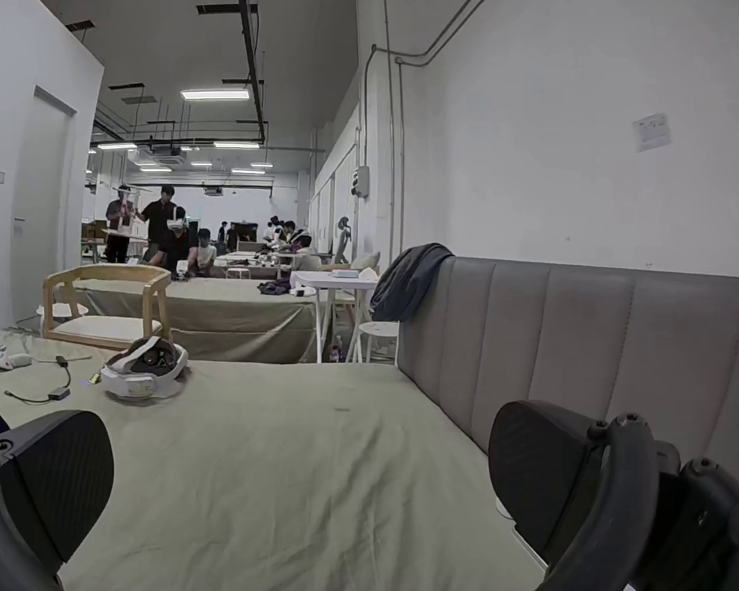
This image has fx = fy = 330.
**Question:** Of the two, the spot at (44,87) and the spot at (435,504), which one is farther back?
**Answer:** The spot at (44,87).

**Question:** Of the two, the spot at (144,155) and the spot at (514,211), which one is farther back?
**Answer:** The spot at (144,155).

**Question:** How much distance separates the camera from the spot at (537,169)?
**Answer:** 2.1 m.

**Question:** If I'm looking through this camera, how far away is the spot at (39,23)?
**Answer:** 1.2 m.

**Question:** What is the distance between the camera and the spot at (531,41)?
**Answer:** 1.8 m.

